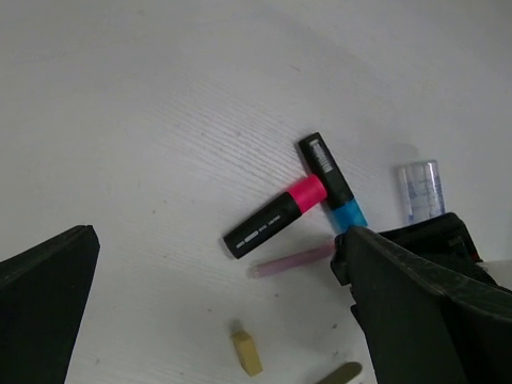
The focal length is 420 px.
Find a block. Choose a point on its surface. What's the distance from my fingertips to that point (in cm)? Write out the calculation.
Where the fingertips would meet: at (220, 235), depth: about 14.9 cm
Block: at (244, 344), depth: about 35.5 cm
Forward = object depth - fingertip depth = 35.5 - 14.9 = 20.6 cm
Right of the fingertips: about 1.3 cm
Down from the fingertips: about 11.6 cm
Total distance = sqrt(forward^2 + right^2 + down^2) = sqrt(20.6^2 + 1.3^2 + 11.6^2) = 23.7 cm
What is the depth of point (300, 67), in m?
0.404
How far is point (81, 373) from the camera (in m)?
0.331
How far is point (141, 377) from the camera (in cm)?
34.5
